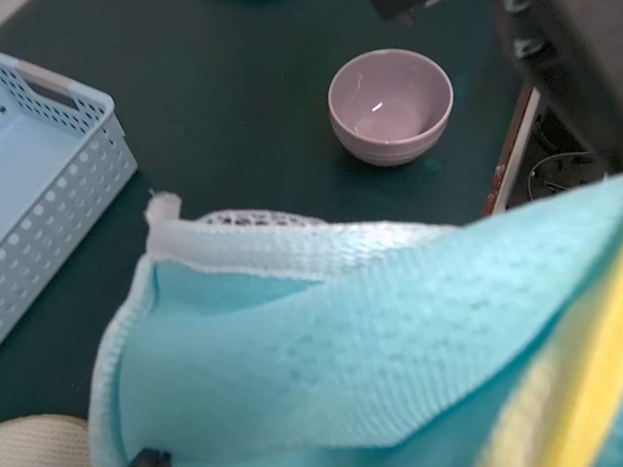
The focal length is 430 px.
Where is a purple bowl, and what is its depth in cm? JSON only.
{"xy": [392, 94], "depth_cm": 44.4}
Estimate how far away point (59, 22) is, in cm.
62.2
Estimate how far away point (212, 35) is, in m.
0.57
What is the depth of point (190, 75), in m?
0.54
